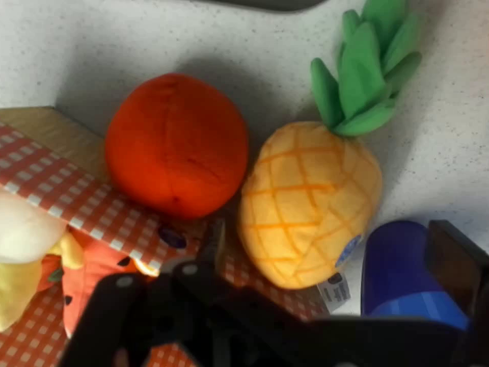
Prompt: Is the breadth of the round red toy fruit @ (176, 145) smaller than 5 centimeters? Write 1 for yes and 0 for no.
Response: 0

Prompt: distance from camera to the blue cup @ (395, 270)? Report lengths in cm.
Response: 22.2 centimeters

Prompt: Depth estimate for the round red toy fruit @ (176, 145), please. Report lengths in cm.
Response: 18.6 centimeters

